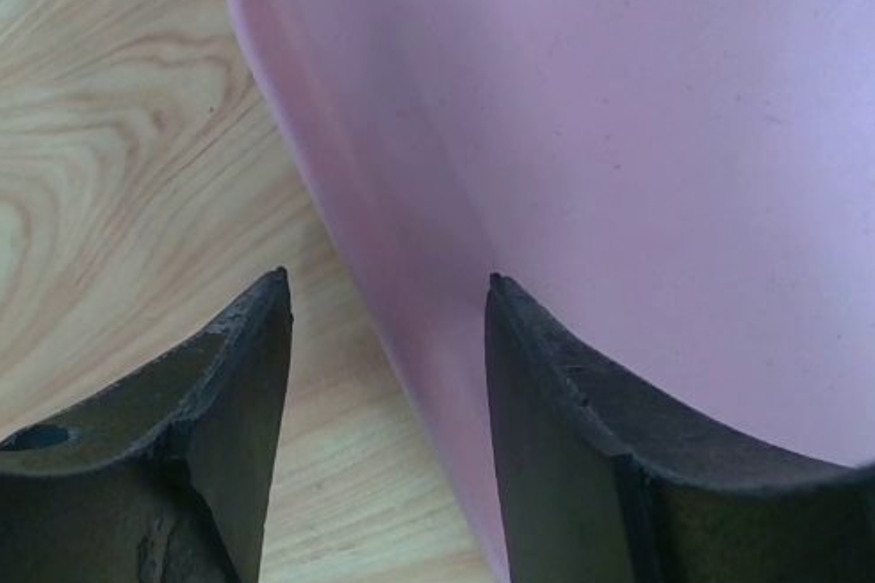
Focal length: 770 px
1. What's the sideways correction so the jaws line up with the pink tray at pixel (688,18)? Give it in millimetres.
right 51
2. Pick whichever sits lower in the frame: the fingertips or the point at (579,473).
the point at (579,473)
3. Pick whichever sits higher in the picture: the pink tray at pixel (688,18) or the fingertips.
the pink tray at pixel (688,18)
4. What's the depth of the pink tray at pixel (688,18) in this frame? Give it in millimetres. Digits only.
131
